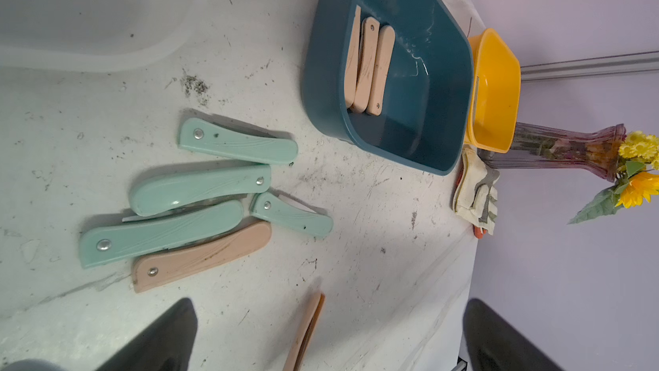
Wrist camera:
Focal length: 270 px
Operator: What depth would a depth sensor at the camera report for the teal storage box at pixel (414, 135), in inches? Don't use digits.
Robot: Fifteen inches.
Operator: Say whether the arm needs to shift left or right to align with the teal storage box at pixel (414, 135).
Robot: Right.
